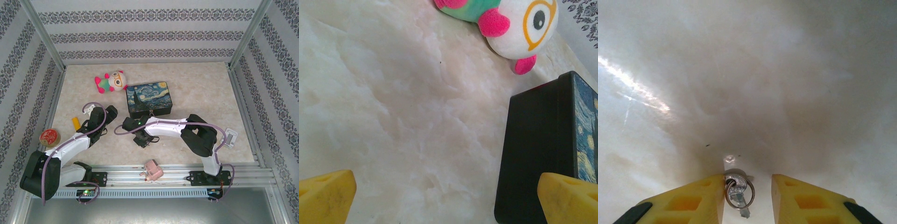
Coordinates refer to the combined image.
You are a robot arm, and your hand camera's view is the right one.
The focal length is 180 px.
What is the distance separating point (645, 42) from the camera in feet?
0.23

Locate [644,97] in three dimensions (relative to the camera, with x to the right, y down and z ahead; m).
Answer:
(-0.043, -0.007, 0.076)

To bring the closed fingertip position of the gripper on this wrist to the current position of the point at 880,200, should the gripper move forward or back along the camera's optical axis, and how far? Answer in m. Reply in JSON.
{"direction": "forward", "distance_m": 0.023}

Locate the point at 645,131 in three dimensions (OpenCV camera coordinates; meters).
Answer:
(-0.046, 0.008, 0.082)

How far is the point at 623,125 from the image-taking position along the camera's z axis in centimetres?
7.9

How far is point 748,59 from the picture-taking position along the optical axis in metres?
0.08

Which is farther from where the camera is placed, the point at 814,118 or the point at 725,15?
the point at 814,118

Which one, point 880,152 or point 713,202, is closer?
point 713,202

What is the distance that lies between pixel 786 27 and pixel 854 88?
44 mm

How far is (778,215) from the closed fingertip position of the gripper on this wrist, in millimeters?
21

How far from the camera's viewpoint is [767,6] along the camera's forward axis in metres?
0.07

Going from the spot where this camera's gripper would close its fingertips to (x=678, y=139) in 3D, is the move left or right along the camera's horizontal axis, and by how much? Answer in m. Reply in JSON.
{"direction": "left", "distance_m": 0.033}

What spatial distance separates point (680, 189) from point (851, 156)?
8.9 cm

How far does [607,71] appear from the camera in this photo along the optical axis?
0.234 feet

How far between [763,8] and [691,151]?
0.227 ft

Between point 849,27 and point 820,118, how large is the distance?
0.04 metres

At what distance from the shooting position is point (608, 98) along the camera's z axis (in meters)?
0.07

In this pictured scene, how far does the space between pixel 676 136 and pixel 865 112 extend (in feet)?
0.30

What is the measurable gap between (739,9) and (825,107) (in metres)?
0.06

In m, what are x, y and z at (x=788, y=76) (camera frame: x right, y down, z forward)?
(0.018, -0.016, 0.081)

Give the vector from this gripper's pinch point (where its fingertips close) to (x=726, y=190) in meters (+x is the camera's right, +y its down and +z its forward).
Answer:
(-0.011, 0.004, 0.001)

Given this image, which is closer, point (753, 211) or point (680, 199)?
point (680, 199)

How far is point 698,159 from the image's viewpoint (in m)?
0.09

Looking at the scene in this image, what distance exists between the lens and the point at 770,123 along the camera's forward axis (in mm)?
88

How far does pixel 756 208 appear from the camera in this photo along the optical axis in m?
0.11
